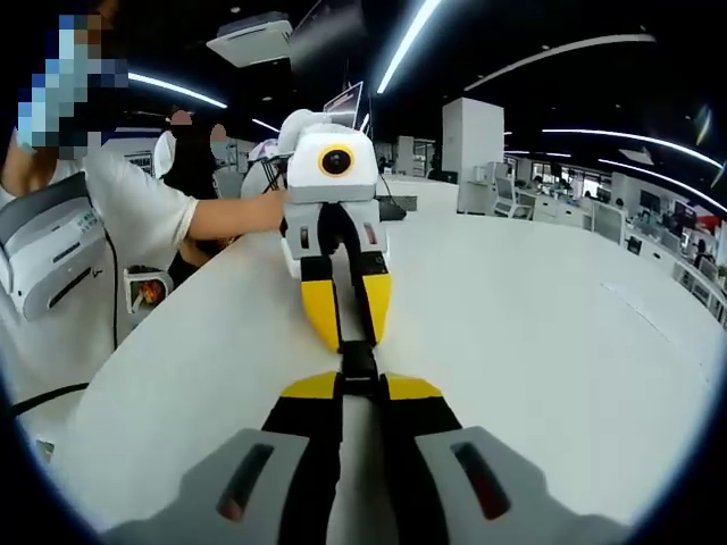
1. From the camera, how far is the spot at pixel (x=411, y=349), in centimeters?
16 centimeters
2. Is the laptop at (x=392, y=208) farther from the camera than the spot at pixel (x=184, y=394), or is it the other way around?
The laptop at (x=392, y=208)
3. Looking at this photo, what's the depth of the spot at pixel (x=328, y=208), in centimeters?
21 centimeters
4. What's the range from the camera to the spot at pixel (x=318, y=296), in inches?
6 inches
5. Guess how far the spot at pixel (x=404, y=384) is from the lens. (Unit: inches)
4 inches
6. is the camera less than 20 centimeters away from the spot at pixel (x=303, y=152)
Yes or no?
Yes
